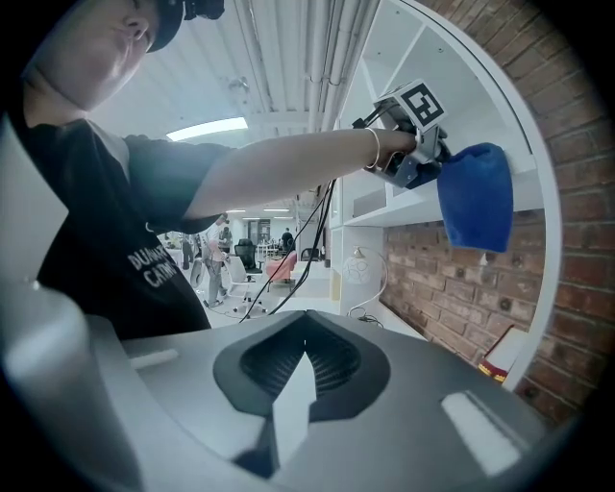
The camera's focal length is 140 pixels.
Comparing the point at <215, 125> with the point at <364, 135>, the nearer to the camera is the point at <364, 135>.
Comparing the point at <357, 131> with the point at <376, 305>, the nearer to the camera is the point at <357, 131>.
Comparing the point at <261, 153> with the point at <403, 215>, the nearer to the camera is the point at <261, 153>.
